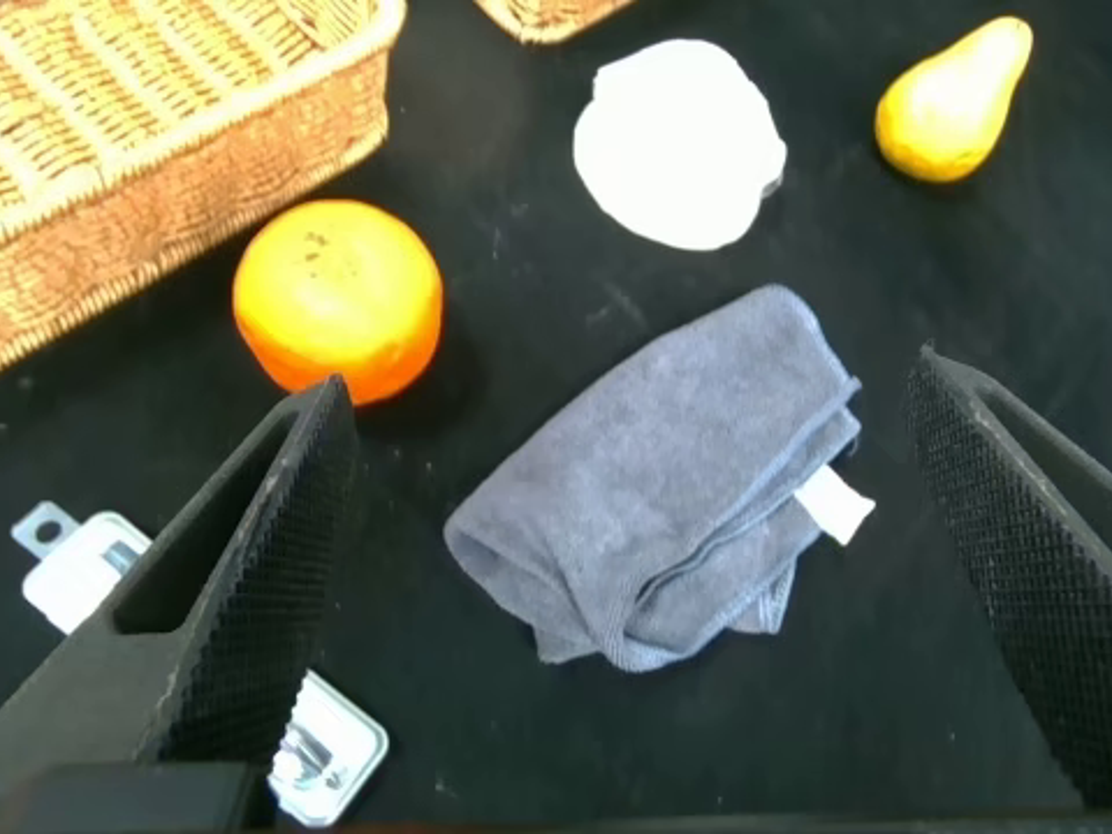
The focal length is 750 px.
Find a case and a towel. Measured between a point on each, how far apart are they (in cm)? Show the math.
Case: pixel (75, 568), depth: about 24.2 cm
Towel: pixel (668, 522), depth: about 29.0 cm
Gap in the image plane: about 19.9 cm
Depth gap = 29.0 - 24.2 = 4.8 cm
Distance = sqrt(gap in the image plane^2 + depth gap^2) = sqrt(19.9^2 + 4.8^2) = 20.5 cm
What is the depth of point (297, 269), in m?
0.237
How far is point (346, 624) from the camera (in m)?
0.261
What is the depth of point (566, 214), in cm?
35.5
